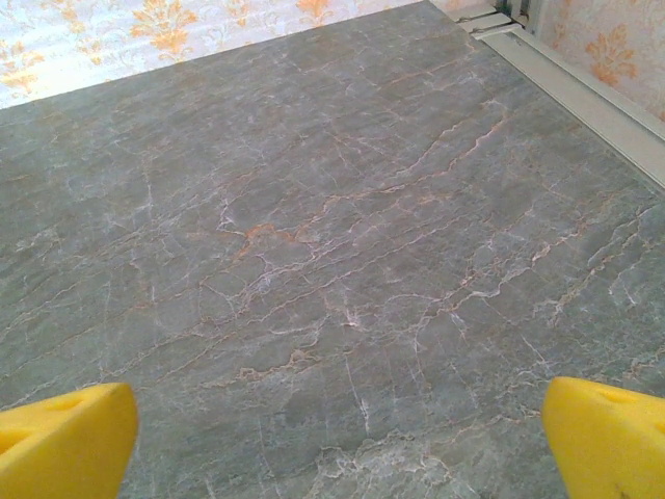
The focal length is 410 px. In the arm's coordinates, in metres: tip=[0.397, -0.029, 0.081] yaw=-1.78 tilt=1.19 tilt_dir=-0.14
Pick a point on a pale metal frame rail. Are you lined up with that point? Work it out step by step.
Pale metal frame rail: pixel (582, 94)
Spot straight below the gripper: (368, 471)
Error right in the image ≈ 0.165 m
Error up in the image ≈ 0.238 m
Image right, in the arm's axes = (cos(yaw), sin(yaw)) = (cos(-1.78), sin(-1.78)) = (-0.208, -0.978)
Image up, in the arm's axes = (-sin(yaw), cos(yaw)) = (0.978, -0.208)
Move = error right · image right + error up · image up = 0.165 · (-0.208, -0.978) + 0.238 · (0.978, -0.208) = (0.198, -0.211) m
Goal = tip + move = (0.397, -0.029) + (0.198, -0.211) = (0.595, -0.240) m
Length of the move = √(0.198² + (-0.211)²) = 0.289 m
Lined up (within 0.02 m)? 0.289 ≥ 0.02, so no
